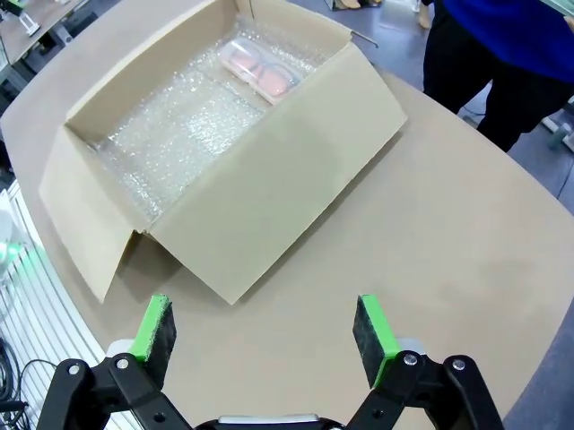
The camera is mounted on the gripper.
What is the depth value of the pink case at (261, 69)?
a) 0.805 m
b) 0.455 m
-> b) 0.455 m
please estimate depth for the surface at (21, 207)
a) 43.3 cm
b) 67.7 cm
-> b) 67.7 cm
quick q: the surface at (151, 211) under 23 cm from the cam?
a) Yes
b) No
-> b) No
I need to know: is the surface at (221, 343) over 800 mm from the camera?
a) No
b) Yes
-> a) No
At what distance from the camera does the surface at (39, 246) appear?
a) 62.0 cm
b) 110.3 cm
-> a) 62.0 cm
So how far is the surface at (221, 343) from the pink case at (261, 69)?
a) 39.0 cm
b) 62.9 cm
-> a) 39.0 cm
